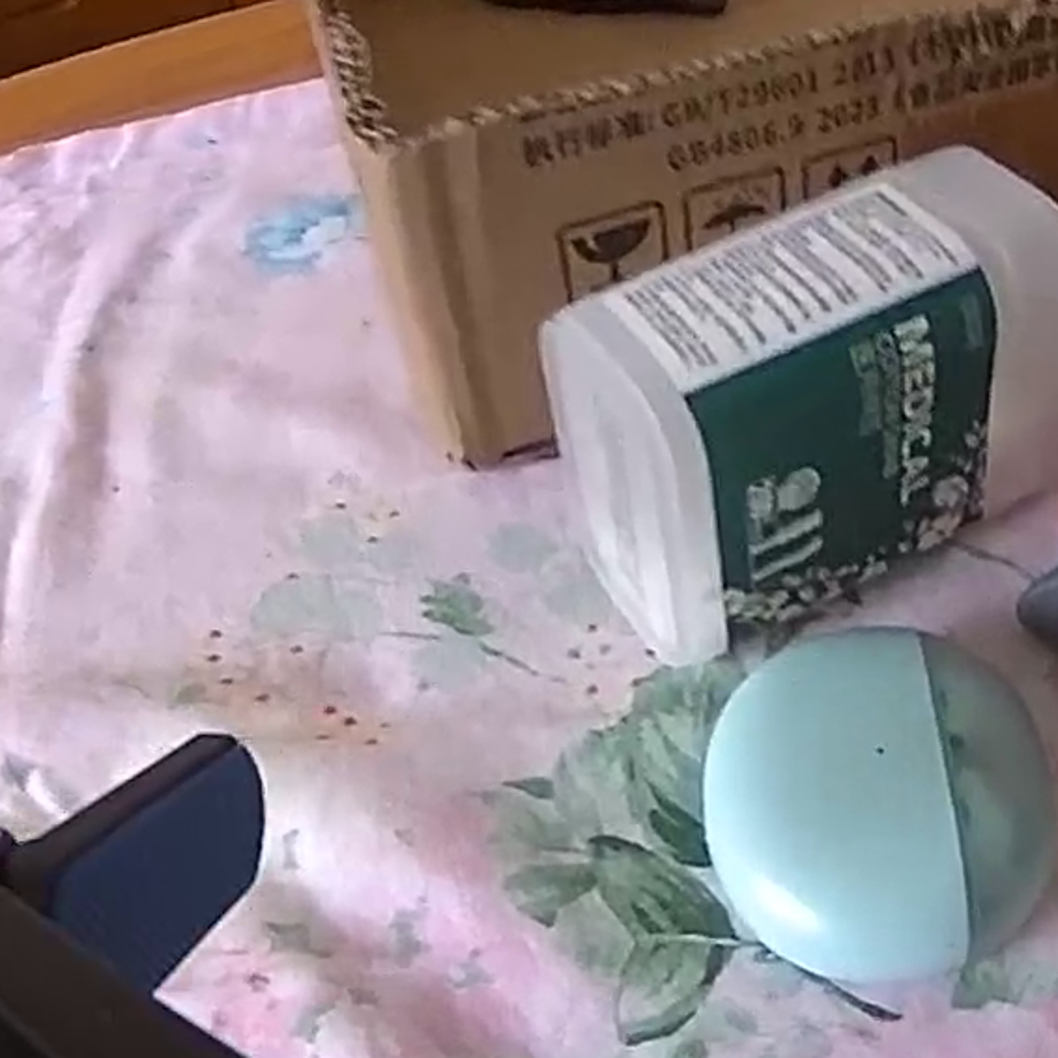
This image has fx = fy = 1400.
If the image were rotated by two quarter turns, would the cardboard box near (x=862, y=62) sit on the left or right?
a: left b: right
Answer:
a
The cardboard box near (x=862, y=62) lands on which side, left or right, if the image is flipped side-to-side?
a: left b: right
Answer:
a
